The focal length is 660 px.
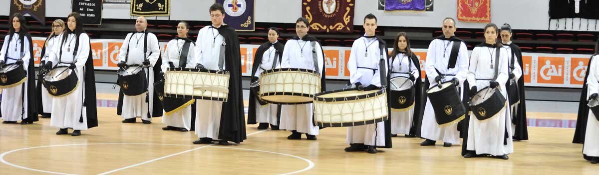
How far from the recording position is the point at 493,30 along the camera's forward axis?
7.92 metres

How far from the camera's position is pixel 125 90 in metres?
11.3

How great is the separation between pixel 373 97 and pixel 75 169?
3.16m

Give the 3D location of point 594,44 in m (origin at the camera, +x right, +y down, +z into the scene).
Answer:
(8.28, -1.20, 18.64)

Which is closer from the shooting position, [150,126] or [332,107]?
[332,107]

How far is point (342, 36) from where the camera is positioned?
19.9 meters

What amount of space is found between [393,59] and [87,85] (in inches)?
178

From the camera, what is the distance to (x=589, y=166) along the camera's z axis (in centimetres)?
746

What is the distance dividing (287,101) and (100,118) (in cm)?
449

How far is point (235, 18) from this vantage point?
66.2 ft

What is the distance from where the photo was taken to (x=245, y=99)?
16406mm

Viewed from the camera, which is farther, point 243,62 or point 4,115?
point 243,62

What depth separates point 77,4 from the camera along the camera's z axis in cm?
2116

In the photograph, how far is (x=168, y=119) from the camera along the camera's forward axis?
34.3 ft

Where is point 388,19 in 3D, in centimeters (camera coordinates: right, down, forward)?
(264, -201, 1975)

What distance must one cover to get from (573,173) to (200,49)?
4533 millimetres

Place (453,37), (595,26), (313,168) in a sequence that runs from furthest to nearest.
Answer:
1. (595,26)
2. (453,37)
3. (313,168)

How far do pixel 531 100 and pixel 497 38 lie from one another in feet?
34.2

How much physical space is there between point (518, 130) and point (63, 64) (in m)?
6.74

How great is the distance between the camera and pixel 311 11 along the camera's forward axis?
65.3ft

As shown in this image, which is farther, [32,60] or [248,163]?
[32,60]

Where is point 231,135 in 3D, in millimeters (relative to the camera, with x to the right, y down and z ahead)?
(-853, 608, 8367)

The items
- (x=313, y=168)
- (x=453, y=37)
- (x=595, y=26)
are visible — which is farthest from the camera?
(x=595, y=26)
